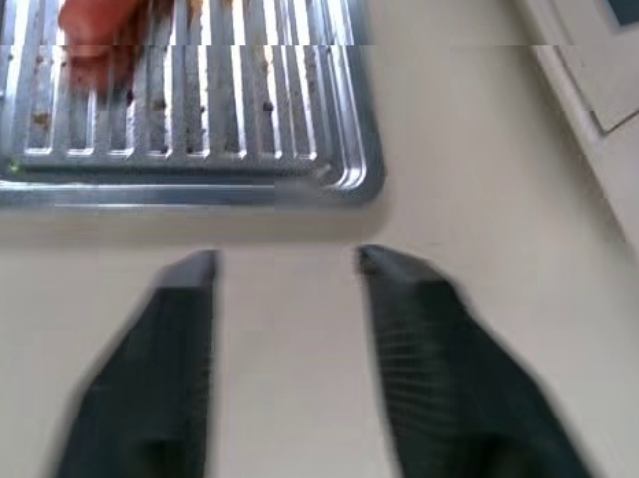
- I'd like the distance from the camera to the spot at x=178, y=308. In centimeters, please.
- Around 7.3 cm
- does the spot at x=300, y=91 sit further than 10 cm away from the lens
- Yes
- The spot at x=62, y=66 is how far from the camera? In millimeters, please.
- Around 185 mm
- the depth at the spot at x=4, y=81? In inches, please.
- Around 6.9 in
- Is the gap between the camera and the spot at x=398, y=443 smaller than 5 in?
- Yes
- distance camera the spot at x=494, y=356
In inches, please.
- Around 2.7 in
